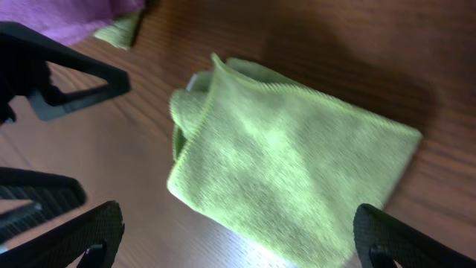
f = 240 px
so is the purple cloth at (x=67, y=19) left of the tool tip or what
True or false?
True.
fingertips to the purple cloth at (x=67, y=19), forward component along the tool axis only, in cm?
19 cm.
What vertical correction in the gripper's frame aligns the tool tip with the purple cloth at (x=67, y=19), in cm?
7 cm up.
